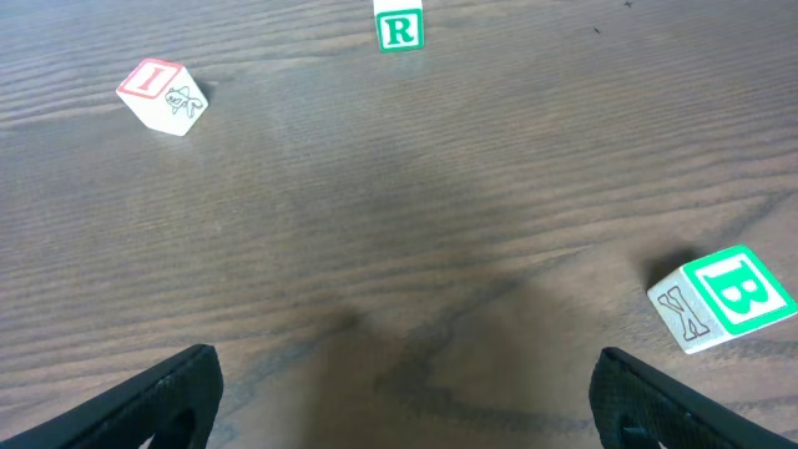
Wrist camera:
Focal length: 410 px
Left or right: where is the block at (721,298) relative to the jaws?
Right, no doubt.
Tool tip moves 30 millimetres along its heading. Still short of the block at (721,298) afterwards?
Yes
